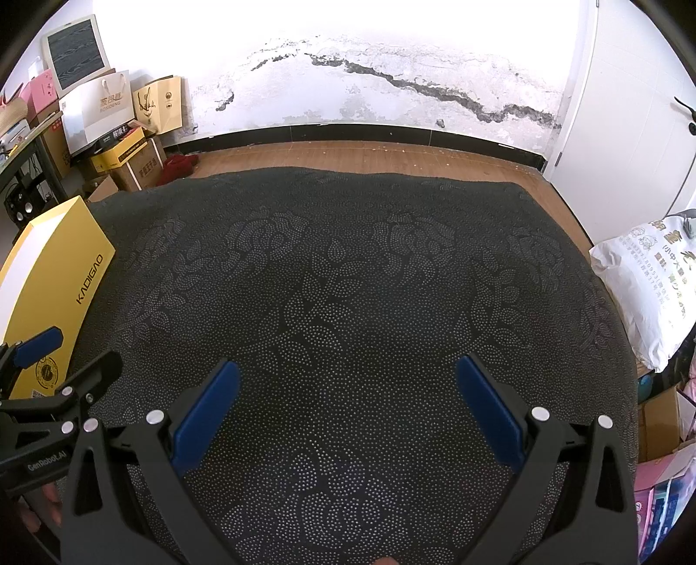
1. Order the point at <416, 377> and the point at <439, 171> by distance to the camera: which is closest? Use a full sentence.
From the camera's viewpoint, the closer of the point at <416, 377> and the point at <439, 171> is the point at <416, 377>.
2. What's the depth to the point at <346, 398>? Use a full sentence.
From where the picture was taken, the point at <346, 398> is about 182 mm away.
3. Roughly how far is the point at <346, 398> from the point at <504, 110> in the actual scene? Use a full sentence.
distance from the point at <346, 398> to the point at <504, 110> is roughly 1653 mm
